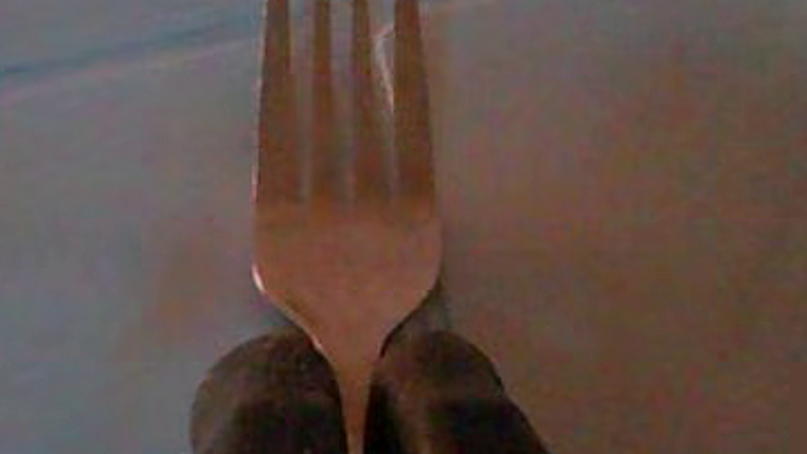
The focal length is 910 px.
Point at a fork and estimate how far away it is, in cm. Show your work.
Position in the image: (347, 223)
Endpoints: (255, 273), (437, 273)
Apparent size = 437 - 255 = 182 px
Physical size: about 2.3 cm
Distance = focal length * physical size / apparent size = 910 * 2.3 / 182 = 11.5 cm
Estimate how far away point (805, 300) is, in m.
0.112
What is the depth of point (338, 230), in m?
0.113
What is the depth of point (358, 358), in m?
0.106
